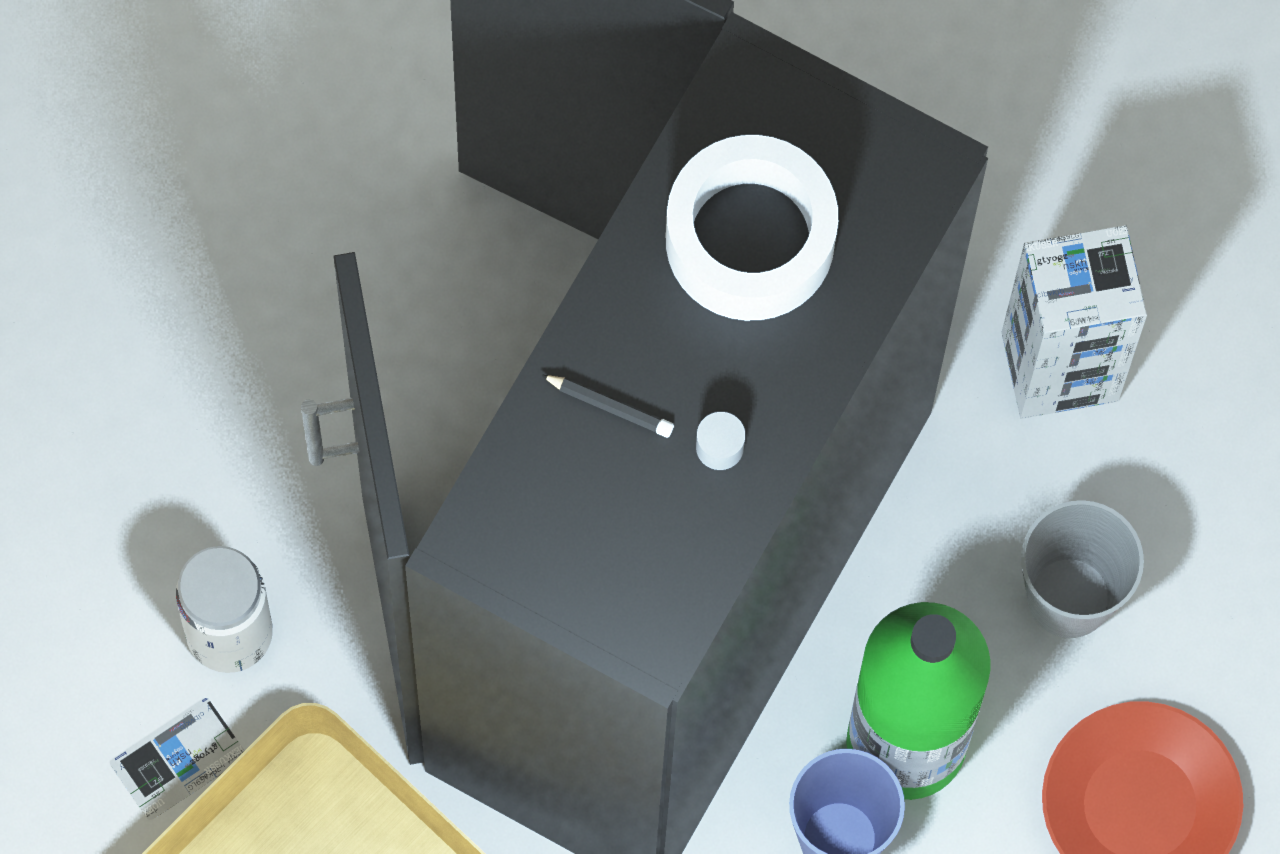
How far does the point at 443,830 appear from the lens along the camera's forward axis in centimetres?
409.0

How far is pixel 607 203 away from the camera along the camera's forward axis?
4168 mm

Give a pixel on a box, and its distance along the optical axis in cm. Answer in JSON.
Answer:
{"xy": [1073, 321], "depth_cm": 402.3}

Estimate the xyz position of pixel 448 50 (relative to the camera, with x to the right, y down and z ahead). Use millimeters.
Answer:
(-144, -284, 4302)

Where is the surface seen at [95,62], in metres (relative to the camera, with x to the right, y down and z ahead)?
(-0.410, -0.274, 4.296)

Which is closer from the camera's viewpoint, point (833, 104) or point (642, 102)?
point (833, 104)

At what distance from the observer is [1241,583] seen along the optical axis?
13.761 ft

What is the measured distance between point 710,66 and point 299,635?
0.69 meters

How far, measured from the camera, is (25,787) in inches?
162.92

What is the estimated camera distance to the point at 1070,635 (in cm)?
416.6

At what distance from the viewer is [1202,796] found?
163.07 inches

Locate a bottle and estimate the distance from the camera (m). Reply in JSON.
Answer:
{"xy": [920, 694], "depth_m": 3.900}

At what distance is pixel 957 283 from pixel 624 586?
1.439 ft

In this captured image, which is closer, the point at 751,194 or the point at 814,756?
the point at 751,194

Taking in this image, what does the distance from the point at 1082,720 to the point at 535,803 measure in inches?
16.18

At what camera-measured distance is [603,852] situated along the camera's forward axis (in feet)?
13.36

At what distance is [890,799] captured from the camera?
406.0 centimetres

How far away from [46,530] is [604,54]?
0.62m

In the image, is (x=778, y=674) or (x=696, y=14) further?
(x=778, y=674)
